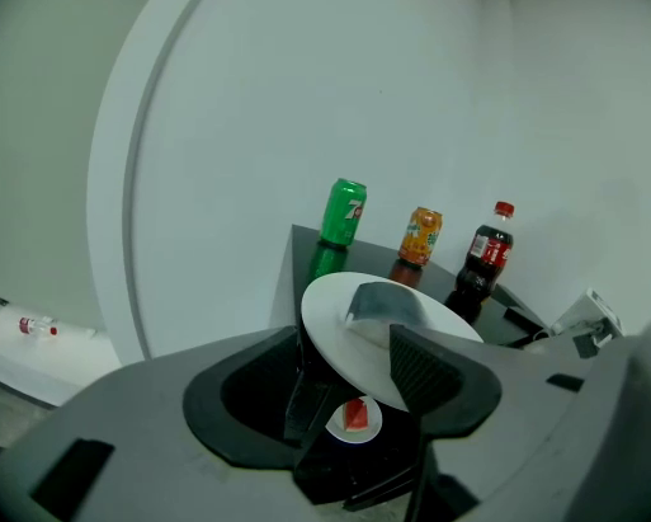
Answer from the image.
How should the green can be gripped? Gently around its sides, keeping it upright.
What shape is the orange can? It is a cylinder.
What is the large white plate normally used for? It is normally used for serving food.
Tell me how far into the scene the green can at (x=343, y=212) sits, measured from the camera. 30.9 centimetres
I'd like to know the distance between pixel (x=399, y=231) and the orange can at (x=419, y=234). 19.8 centimetres
